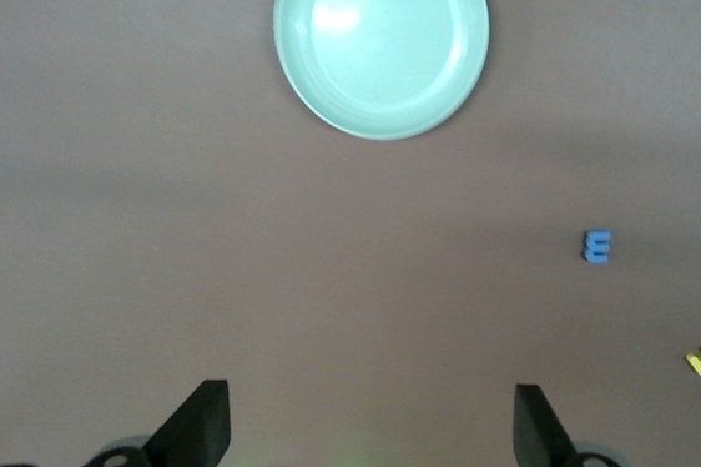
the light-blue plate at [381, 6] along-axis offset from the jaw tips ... 12.7 in
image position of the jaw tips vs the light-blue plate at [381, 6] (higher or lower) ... lower
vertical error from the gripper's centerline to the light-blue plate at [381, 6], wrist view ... 9.6 in up
